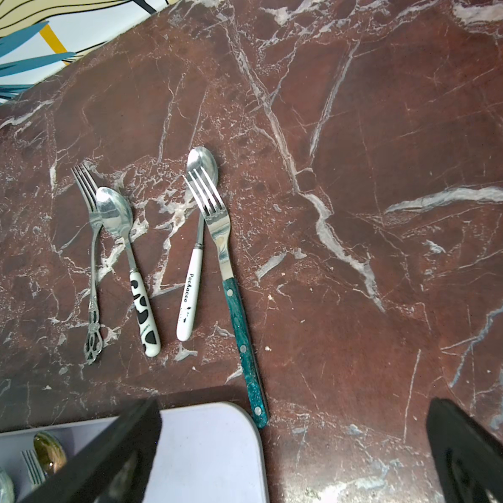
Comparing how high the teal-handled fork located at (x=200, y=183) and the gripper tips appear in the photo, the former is higher.
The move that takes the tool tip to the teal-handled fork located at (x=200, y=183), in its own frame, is 9 centimetres left, 2 centimetres up and 21 centimetres forward.
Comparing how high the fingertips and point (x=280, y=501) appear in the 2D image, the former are higher.
